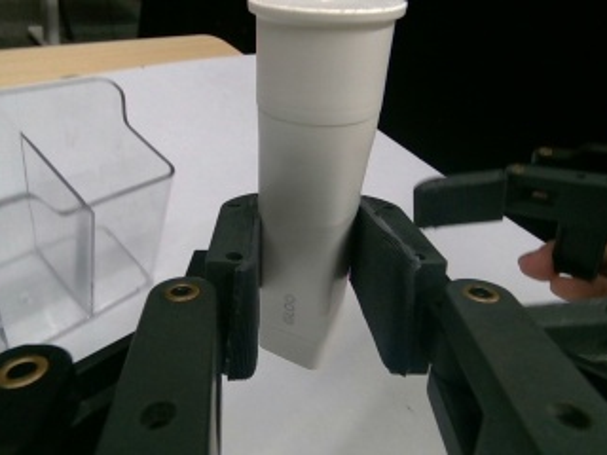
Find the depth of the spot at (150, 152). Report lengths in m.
0.193 m
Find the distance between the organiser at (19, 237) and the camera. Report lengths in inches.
5.5 in
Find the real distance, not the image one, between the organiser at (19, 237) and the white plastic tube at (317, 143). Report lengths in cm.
12.1 cm
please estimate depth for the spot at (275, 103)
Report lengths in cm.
7.9 cm
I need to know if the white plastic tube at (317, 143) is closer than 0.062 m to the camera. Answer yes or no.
No
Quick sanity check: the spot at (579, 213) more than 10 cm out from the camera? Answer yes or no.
Yes
